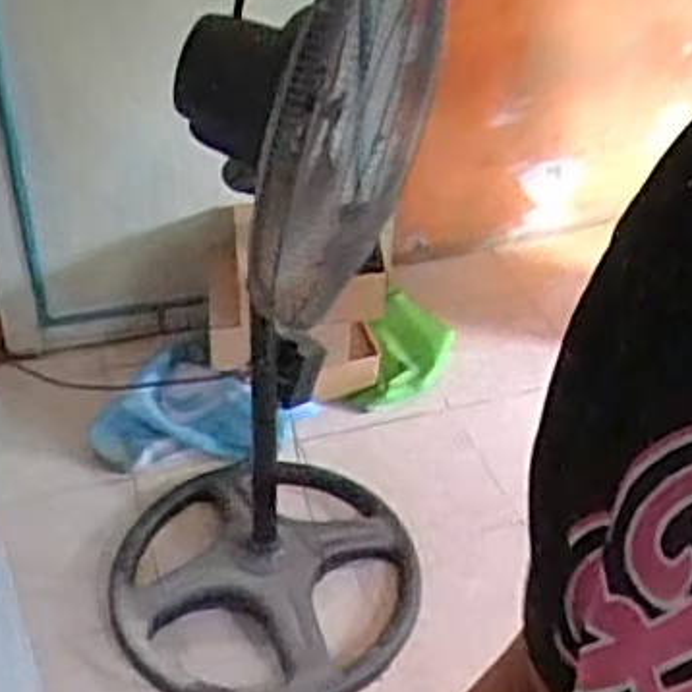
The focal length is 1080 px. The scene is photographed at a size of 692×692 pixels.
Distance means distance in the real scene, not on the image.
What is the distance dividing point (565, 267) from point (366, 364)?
2.241ft

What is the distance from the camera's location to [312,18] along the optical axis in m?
1.018

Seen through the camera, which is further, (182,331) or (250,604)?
(182,331)

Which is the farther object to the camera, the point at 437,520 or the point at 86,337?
the point at 86,337

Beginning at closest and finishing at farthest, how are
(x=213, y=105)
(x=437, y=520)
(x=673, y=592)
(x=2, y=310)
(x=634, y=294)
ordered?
(x=673, y=592) → (x=634, y=294) → (x=213, y=105) → (x=437, y=520) → (x=2, y=310)

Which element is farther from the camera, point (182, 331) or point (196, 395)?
point (182, 331)

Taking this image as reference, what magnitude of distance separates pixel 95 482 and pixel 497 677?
4.962 ft

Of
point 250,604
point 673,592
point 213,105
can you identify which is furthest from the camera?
point 250,604

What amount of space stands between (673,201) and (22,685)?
1.307 meters

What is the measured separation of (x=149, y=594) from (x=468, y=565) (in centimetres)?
51.3

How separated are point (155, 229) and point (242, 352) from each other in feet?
1.140

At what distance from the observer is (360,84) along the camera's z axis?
1.153 m

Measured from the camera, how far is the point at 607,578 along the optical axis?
0.968 ft

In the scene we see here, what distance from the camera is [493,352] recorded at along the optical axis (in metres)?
2.149

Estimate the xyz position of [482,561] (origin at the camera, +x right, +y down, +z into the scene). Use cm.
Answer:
(22.3, 35.2, 176.9)

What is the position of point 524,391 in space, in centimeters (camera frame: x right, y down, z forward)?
(34.7, 8.8, 209.1)

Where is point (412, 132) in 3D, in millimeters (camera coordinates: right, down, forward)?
(80, -257, 1290)

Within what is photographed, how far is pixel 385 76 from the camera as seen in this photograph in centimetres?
117.4

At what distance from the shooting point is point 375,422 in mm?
1983

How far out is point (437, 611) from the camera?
170.6 cm

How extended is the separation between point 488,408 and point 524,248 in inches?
20.54

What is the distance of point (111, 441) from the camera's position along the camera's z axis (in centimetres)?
189.9

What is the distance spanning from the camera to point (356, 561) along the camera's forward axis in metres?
1.729
